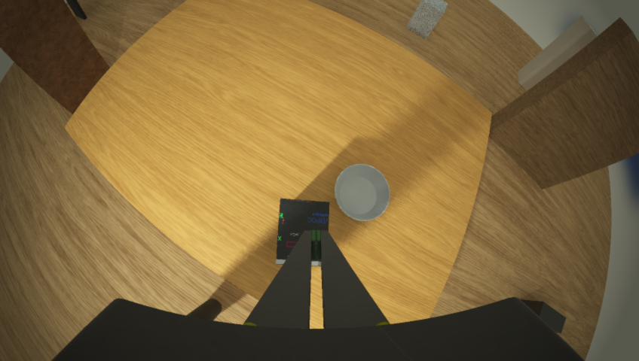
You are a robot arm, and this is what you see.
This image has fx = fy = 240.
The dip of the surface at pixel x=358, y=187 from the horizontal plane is 0 degrees.
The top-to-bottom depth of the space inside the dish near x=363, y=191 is 3.9 centimetres.
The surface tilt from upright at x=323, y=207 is 90 degrees.
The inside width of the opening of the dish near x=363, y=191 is 13.7 centimetres.
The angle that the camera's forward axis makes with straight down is 17 degrees.
